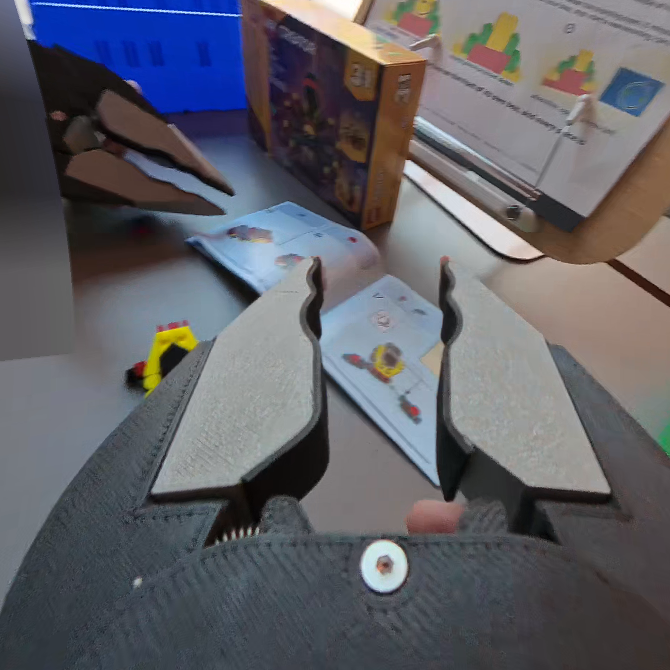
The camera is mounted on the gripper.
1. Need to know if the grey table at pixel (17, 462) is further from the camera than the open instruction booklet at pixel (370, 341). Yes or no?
no
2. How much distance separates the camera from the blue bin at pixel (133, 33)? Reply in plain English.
About 38.0 centimetres.
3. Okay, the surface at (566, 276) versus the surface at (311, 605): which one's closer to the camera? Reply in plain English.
Pretty sure it's the surface at (311, 605).
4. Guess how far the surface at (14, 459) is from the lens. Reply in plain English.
Its depth is about 21.9 centimetres.
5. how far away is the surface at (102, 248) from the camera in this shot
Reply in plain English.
The depth is 31.2 centimetres.
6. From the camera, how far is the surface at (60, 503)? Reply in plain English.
About 7.0 centimetres.
